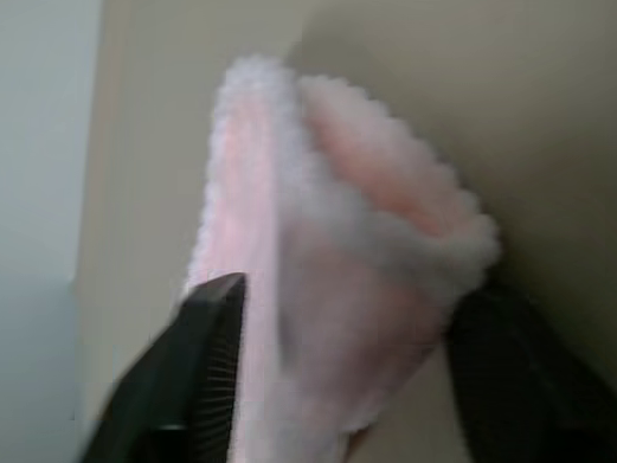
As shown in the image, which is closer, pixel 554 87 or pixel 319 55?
pixel 554 87

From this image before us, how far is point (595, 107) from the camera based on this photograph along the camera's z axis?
0.079 m

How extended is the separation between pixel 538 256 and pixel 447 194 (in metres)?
0.019

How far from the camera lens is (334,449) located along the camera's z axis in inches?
4.08

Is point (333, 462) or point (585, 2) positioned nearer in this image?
point (585, 2)

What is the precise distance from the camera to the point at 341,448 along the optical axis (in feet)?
0.341

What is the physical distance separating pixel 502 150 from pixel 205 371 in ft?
0.210

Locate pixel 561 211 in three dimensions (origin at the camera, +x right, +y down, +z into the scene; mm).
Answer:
(43, -3, 81)

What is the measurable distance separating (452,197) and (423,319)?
2.4 cm

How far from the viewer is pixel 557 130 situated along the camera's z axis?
0.082 meters

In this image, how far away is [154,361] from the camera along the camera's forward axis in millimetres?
65

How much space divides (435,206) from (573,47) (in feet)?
0.115

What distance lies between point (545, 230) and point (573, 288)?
0.011 meters

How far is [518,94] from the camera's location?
8.6 cm

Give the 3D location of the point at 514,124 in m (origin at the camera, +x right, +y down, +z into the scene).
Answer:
(0.037, -0.019, 0.086)

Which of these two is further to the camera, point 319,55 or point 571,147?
point 319,55

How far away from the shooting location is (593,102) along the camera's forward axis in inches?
3.10

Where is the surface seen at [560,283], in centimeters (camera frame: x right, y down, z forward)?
(4.3, 0.9, 7.9)

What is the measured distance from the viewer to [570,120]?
0.081 meters

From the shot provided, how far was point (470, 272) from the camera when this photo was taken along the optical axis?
81 millimetres
